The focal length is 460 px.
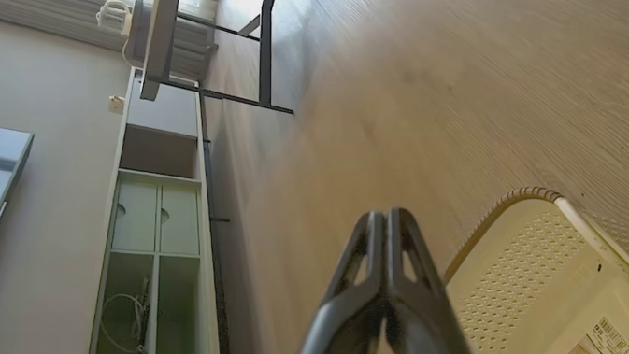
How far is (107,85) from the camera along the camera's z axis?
2917mm

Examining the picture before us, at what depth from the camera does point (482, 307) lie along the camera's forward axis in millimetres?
476

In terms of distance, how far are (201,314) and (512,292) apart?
1313mm

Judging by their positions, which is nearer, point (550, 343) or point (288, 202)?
point (550, 343)

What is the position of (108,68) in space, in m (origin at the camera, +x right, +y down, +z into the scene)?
(-1.273, -0.685, 3.050)

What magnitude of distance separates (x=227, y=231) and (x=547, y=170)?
1.713m

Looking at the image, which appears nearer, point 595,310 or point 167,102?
point 595,310

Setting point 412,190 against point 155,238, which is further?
point 155,238

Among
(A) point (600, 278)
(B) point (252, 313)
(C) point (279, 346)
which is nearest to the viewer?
(A) point (600, 278)

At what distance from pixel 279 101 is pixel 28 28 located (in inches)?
90.38

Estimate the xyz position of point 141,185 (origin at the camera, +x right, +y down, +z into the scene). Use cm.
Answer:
(-65.6, 2.8, 189.5)

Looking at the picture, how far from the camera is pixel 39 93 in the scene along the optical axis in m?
2.639

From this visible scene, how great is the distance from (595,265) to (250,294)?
1402mm

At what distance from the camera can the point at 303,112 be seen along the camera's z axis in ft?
4.794

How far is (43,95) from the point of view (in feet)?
8.650

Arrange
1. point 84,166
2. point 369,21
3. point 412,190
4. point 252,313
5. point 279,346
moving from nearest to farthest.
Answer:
point 412,190 < point 369,21 < point 279,346 < point 252,313 < point 84,166

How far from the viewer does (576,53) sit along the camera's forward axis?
53.6cm

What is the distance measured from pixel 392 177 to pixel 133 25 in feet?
7.291

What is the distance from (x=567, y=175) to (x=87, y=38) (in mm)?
3338

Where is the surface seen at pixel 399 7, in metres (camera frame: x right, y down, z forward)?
(0.187, -0.374, 0.981)

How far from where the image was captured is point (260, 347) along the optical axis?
1.537 metres

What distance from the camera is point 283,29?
1.794 metres

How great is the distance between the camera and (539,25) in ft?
1.955
